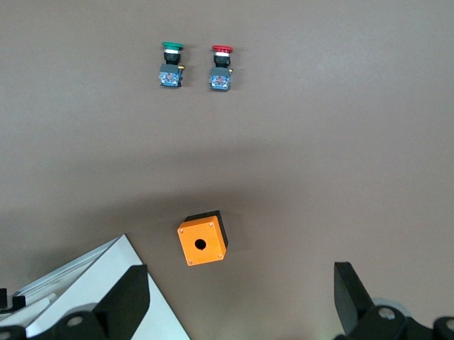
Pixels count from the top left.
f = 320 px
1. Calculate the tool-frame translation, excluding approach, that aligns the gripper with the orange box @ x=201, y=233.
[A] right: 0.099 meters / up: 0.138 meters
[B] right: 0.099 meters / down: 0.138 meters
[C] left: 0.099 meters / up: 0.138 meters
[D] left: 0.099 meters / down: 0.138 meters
D
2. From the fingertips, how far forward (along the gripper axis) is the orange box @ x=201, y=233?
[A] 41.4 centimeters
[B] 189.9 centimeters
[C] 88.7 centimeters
A
